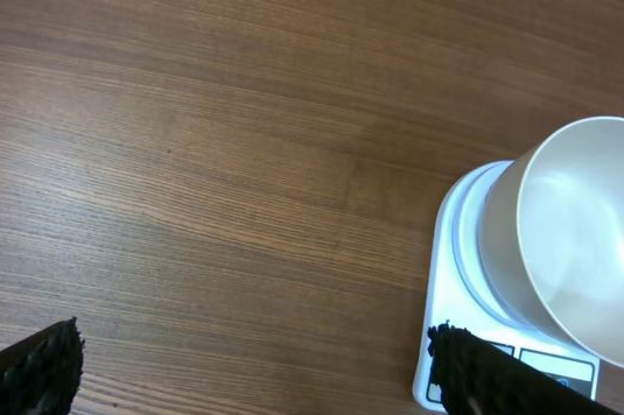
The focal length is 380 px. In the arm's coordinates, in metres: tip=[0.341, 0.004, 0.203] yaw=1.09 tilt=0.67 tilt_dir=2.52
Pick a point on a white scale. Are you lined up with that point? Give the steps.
White scale: at (463, 302)
Where the gripper would land if it went straight down: (233, 306)
Gap right in the picture ≈ 0.186 m
Gap up in the picture ≈ 0.004 m
Picture right, in the arm's axes = (cos(yaw), sin(yaw)) = (cos(1.09), sin(1.09)) = (0.462, 0.887)
Picture up, in the arm's axes = (-sin(yaw), cos(yaw)) = (-0.887, 0.462)
Move = gap right × picture right + gap up × picture up = 0.186 × (0.462, 0.887) + 0.004 × (-0.887, 0.462) = (0.082, 0.167) m
Target = tip + move = (0.341, 0.004) + (0.082, 0.167) = (0.423, 0.171) m
Length of the move = √(0.082² + 0.167²) = 0.186 m
Lined up (within 0.02 m)? 0.186 ≥ 0.02, so no
